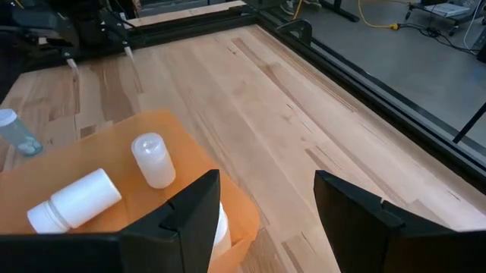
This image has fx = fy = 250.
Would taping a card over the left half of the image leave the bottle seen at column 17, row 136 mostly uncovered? no
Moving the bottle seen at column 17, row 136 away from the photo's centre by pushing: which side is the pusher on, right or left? right
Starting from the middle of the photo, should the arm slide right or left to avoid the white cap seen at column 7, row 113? right
